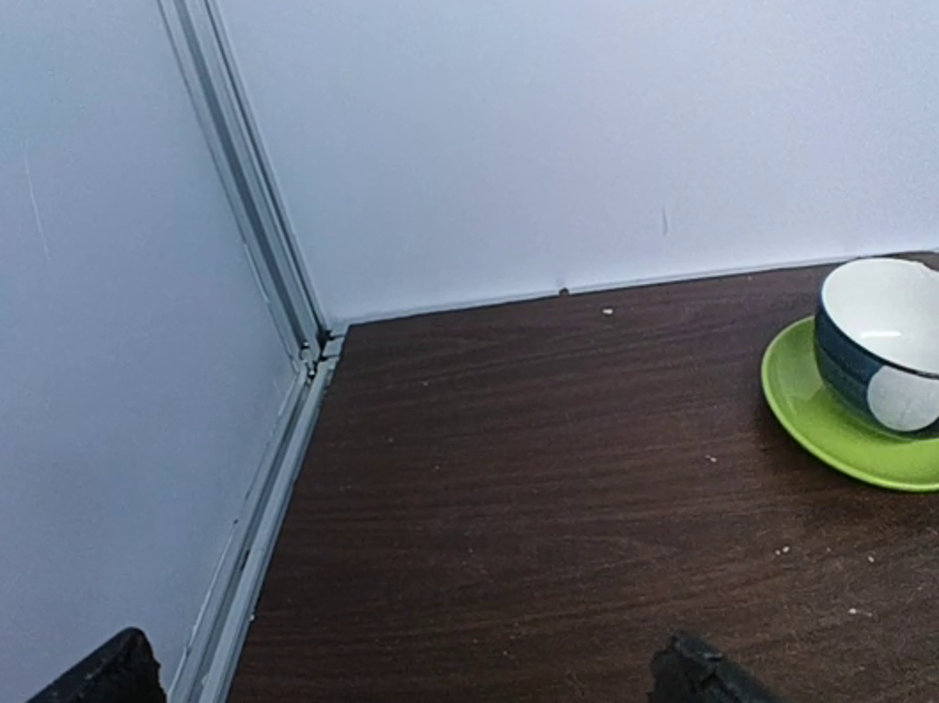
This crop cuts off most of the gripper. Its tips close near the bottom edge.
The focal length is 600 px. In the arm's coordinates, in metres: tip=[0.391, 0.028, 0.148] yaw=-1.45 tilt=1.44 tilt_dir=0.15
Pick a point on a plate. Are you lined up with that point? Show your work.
Plate: pixel (872, 457)
Where the gripper would land if it went straight down: below the picture
Offset right in the picture ≈ 0.213 m
Offset up in the picture ≈ 0.124 m
Picture right, in the arm's axes = (cos(yaw), sin(yaw)) = (cos(-1.45), sin(-1.45)) = (0.121, -0.993)
Picture up, in the arm's axes = (-sin(yaw), cos(yaw)) = (0.993, 0.121)
Move = offset right * picture right + offset up * picture up = 0.213 * (0.121, -0.993) + 0.124 * (0.993, 0.121) = (0.149, -0.197) m
Target = tip + move = (0.391, 0.028) + (0.149, -0.197) = (0.540, -0.169) m
Distance to move = sqrt(0.149^2 + (-0.197)^2) = 0.247 m
Lined up (within 0.02 m)? 0.247 >= 0.02, so no
